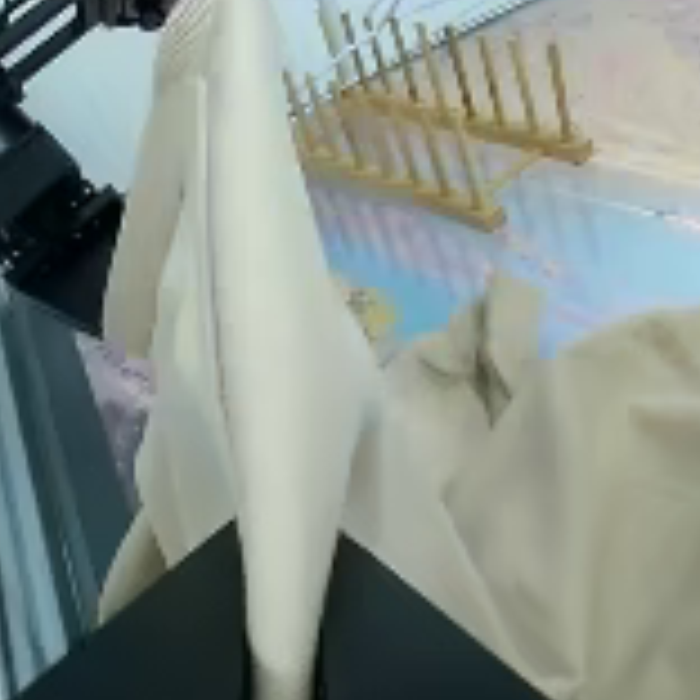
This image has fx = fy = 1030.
### Depth of point x=576, y=343 from the viewer (inches)? Return JSON.
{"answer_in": 26.2}

### checking depth order, point x=65, y=329 or point x=581, y=397 nearer the camera? Return JSON.
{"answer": "point x=581, y=397"}

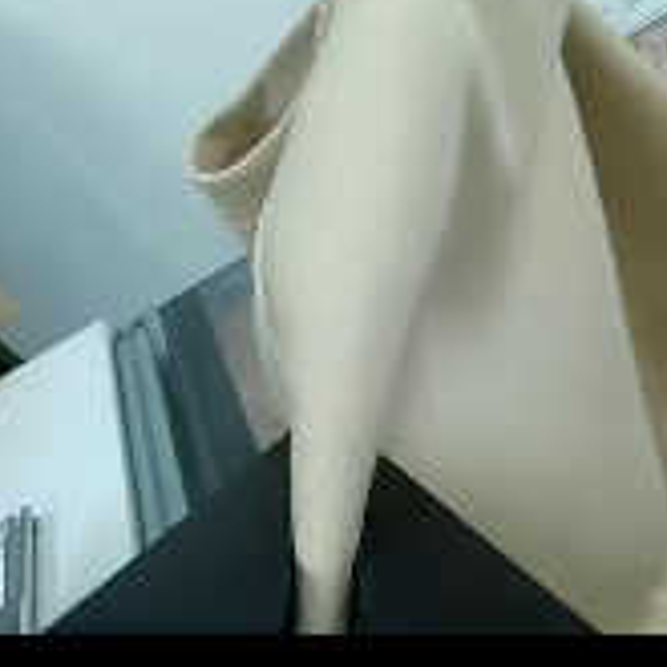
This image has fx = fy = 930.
### Depth of point x=18, y=402 from the viewer (inches)? Return JSON.
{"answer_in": 40.4}

### checking depth order, point x=212, y=6 or point x=147, y=458 nearer the camera? Return JSON.
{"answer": "point x=147, y=458"}

